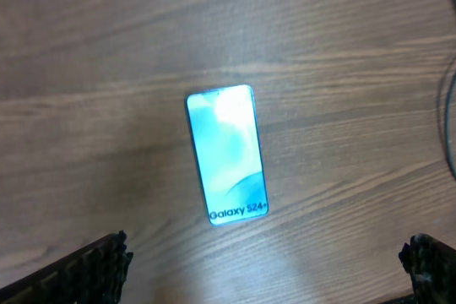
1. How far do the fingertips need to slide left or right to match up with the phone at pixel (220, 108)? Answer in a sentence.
Measured sideways from the fingers, the position of the phone is 4.2 cm left.
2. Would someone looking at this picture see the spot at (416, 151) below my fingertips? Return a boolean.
False.
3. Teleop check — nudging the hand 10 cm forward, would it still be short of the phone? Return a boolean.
True
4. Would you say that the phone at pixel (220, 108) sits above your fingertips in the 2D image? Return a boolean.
True.
